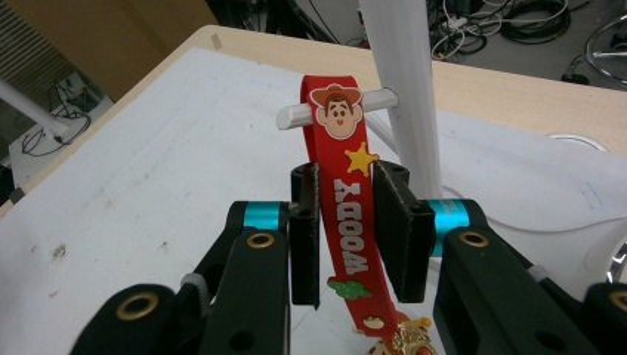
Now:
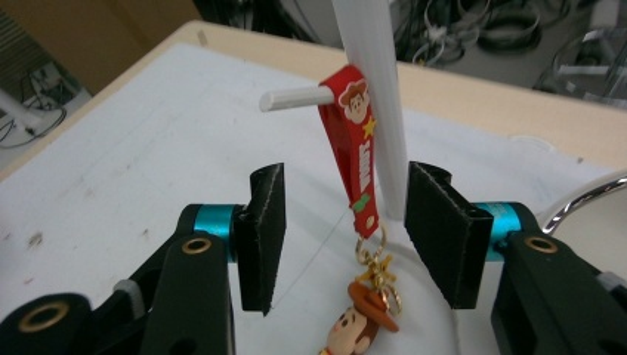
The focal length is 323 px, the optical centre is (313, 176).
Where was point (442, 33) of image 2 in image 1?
[462, 24]
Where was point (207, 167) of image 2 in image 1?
[225, 176]
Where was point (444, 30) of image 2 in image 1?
[464, 21]
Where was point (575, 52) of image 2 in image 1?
[610, 37]
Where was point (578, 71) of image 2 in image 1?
[614, 57]
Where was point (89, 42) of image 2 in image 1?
[109, 50]
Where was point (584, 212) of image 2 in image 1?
out of view
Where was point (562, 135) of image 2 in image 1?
[612, 132]
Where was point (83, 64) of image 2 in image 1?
[104, 72]
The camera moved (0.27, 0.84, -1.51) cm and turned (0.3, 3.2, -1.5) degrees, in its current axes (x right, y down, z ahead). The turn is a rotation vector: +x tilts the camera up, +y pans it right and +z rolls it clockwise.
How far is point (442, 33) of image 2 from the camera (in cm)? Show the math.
Match in image 1: (462, 24)
Lens distortion: small
With the camera's turn undone = (462, 24) rotated by (-0.3, -3.2, 1.5) degrees = (444, 33)
Shift in x = 444 − 442 = 2 px, too small to triangulate
Depth by eye ≈ 136.1 cm
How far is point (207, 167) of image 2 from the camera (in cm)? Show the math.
Match in image 1: (225, 176)
Lens distortion: small
With the camera's turn undone = (225, 176) rotated by (-0.3, -3.2, 1.5) degrees = (205, 175)
Shift in y = 175 − 167 = 8 px, too small to triangulate
Depth by eye ≈ 35.0 cm
